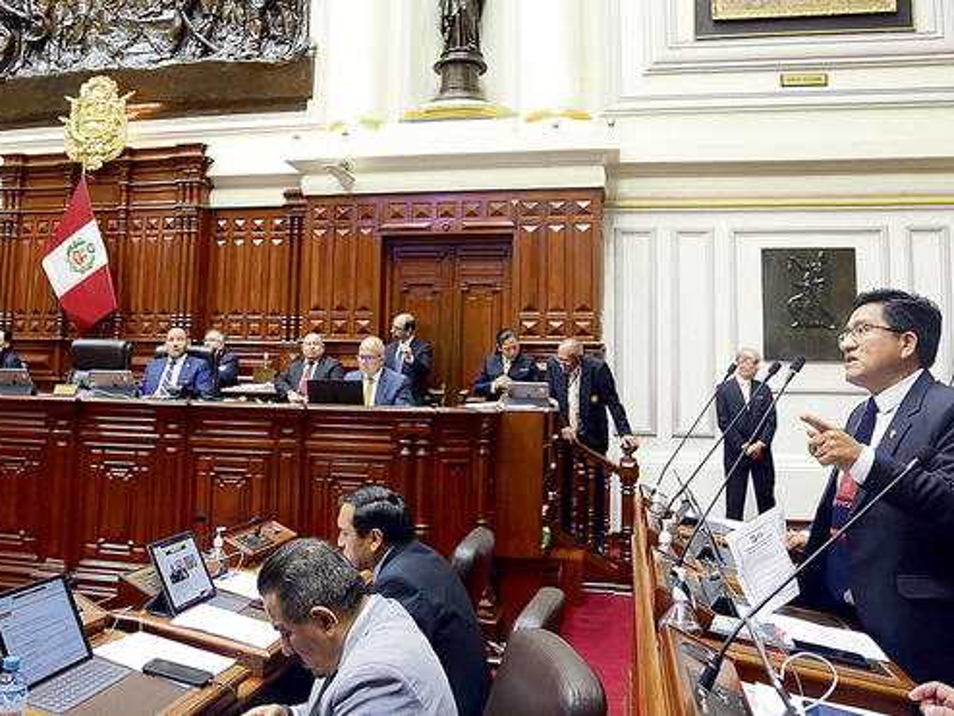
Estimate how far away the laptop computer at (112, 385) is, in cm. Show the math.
Edges: (87, 384), (135, 384)
Real size ~ 29.8 cm
Size in the image = 135 - 87 = 48 px
Focal length ~ 710 px
Distance = focal length * real size / size in the image = 710 * 29.8 / 48 = 440.8 cm
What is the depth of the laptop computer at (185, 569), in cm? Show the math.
Edges: (180, 533), (180, 614)
Real size ~ 25.5 cm
Size in the image = 614 - 533 = 81 px
Distance = focal length * real size / size in the image = 710 * 25.5 / 81 = 223.5 cm
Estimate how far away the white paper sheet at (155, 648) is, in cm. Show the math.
Edges: (93, 650), (235, 660)
Real size ~ 37.8 cm
Size in the image = sqrt((235 - 93)**2 + (660 - 650)**2) = 142 px
Distance = focal length * real size / size in the image = 710 * 37.8 / 142 = 189.0 cm
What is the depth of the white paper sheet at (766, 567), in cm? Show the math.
Edges: (753, 517), (778, 609)
Real size ~ 19.4 cm
Size in the image = sqrt((778 - 753)**2 + (609 - 517)**2) = 95 px
Distance = focal length * real size / size in the image = 710 * 19.4 / 95 = 145.0 cm
